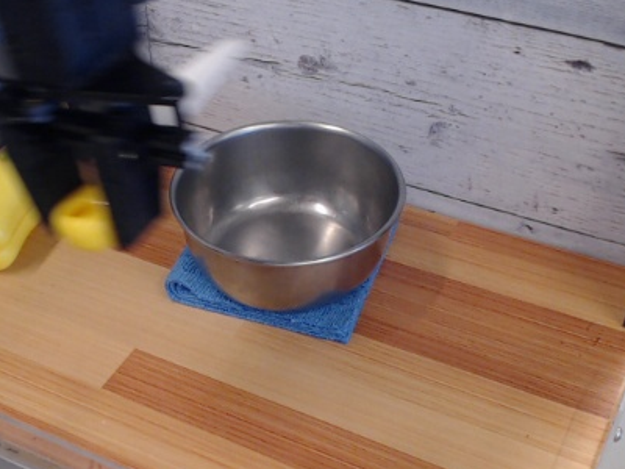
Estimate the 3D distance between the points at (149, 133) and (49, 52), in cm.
4.3
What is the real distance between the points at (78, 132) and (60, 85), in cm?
2.4
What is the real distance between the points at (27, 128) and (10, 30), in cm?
4.1
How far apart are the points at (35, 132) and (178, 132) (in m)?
0.066
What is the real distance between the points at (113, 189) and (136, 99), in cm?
3.9
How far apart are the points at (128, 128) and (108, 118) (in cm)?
1.9
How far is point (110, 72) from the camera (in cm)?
33.4
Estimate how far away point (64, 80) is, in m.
0.328
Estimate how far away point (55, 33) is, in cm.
31.6
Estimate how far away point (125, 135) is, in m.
0.332
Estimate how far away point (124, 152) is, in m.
0.334
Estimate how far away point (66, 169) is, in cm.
38.5
